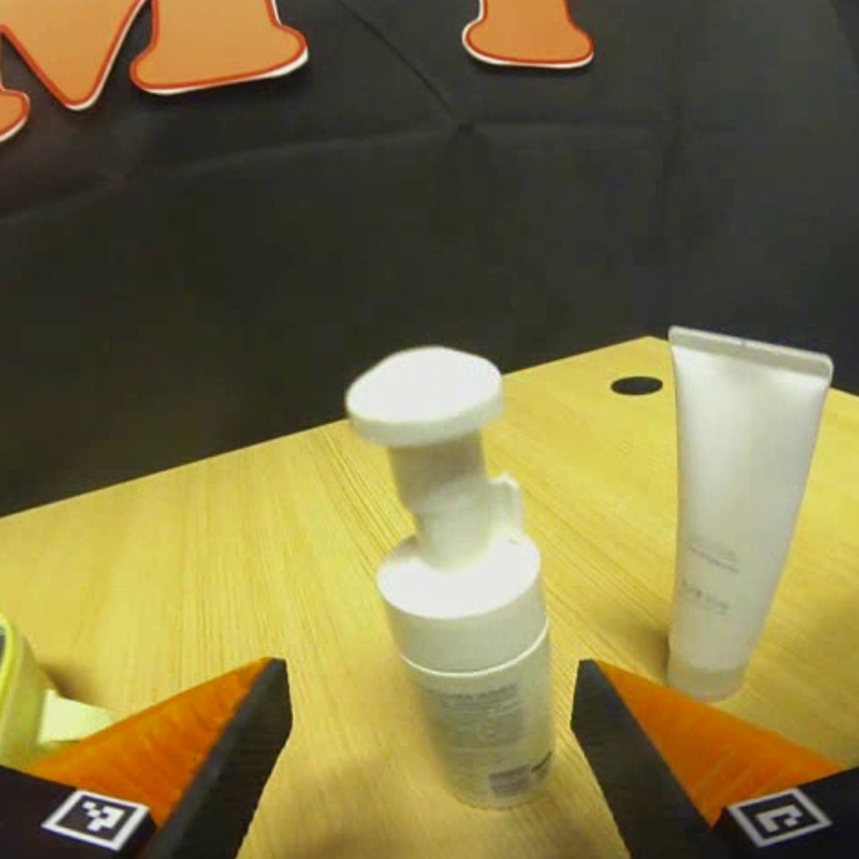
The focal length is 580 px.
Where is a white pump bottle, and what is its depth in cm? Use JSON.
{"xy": [497, 737], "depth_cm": 15.6}
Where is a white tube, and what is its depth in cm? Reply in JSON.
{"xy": [748, 386], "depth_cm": 16.5}
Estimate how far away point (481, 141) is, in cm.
53.5
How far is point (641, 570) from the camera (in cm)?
32.0
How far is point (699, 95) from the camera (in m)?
0.584
